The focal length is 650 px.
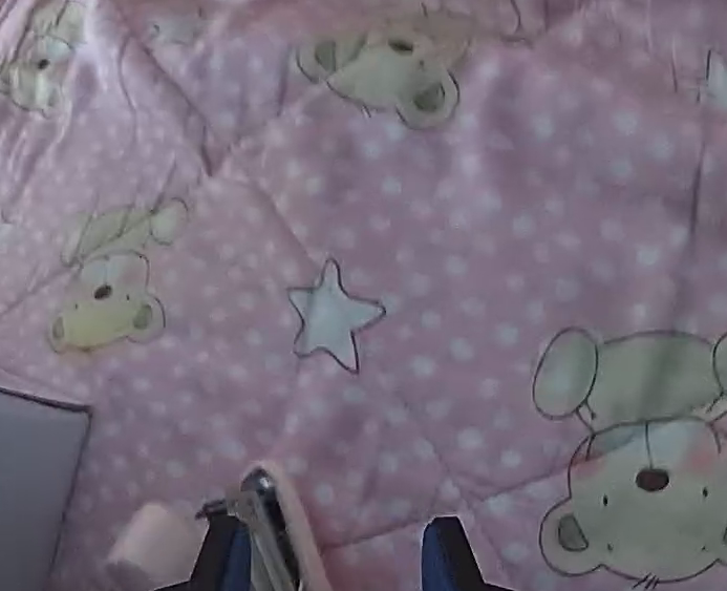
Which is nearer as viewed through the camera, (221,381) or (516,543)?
(516,543)

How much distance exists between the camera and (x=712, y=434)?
12.4 cm

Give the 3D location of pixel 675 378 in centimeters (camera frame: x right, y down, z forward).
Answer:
(6.9, 1.7, 13.1)

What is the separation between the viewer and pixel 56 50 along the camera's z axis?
25.3 centimetres

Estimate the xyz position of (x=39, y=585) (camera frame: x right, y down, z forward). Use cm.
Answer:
(-10.7, 9.3, 17.8)

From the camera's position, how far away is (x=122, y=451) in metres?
0.18

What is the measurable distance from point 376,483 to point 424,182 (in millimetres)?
77

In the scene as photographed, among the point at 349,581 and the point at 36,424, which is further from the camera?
the point at 36,424

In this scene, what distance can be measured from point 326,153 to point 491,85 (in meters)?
0.05

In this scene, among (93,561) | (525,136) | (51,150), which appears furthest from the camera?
(51,150)

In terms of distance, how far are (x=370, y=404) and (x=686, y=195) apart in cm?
9.2

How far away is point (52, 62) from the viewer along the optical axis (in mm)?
253

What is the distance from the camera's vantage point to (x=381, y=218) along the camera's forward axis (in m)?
0.17

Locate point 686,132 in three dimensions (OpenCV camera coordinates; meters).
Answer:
(0.078, -0.041, 0.139)

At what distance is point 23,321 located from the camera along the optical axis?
0.23m

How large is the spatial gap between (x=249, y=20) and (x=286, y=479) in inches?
5.83

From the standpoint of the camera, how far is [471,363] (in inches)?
5.94

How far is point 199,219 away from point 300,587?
0.12 m

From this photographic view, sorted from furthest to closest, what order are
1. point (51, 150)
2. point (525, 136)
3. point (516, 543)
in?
point (51, 150), point (525, 136), point (516, 543)

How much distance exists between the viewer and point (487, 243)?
15.6 cm

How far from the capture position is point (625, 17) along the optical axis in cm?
16.0

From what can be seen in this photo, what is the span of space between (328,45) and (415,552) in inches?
5.64

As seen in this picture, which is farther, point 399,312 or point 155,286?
point 155,286
